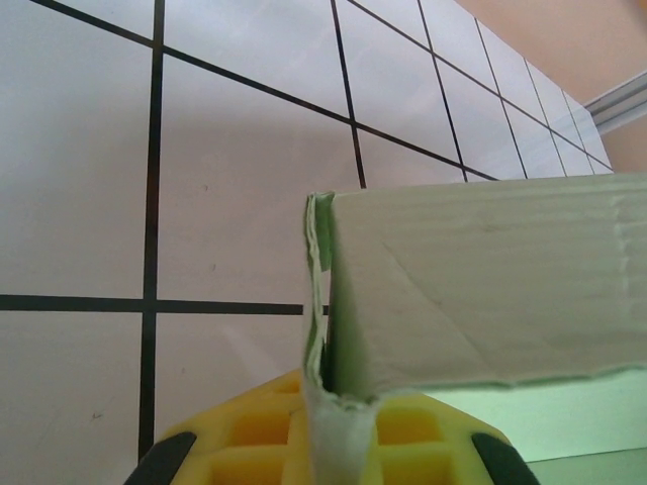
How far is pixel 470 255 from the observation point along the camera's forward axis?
7.5 cm

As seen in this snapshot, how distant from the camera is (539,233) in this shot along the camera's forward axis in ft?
0.255

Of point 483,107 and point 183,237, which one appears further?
point 483,107

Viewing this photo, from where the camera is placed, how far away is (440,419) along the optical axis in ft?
0.225

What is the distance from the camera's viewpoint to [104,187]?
0.122 m

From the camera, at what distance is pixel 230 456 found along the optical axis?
5.9cm

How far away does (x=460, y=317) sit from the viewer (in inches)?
2.66

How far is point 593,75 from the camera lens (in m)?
0.541

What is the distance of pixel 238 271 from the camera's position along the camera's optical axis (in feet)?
0.462

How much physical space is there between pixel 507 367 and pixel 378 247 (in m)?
0.030

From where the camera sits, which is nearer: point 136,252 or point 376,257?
point 376,257

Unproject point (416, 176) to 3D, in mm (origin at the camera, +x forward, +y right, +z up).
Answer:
(232, 55, 40)

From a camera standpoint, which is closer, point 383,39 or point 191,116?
point 191,116

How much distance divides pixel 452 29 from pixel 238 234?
0.308m

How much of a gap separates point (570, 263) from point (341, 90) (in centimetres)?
16.9

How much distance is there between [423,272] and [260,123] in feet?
0.399

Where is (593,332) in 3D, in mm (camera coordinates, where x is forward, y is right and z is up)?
(67, 46, -15)

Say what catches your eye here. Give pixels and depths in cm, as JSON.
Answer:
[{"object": "paper box", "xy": [485, 282], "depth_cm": 7.1}]
